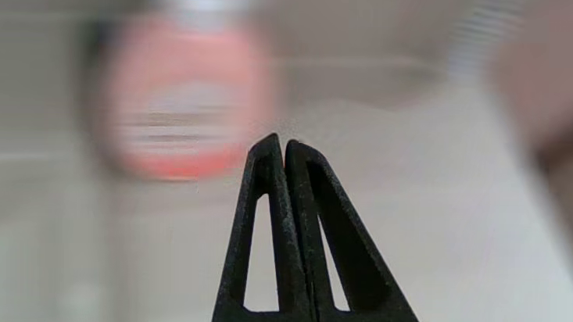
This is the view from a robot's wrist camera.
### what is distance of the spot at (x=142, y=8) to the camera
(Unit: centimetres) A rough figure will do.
about 36 cm

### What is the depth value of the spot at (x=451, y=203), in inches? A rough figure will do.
about 16 in

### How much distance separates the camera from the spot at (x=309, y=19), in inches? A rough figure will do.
about 16 in

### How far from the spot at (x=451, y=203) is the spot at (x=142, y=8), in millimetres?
about 283 mm

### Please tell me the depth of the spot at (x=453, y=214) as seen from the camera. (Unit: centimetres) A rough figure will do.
about 41 cm

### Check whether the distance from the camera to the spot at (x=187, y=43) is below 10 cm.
no

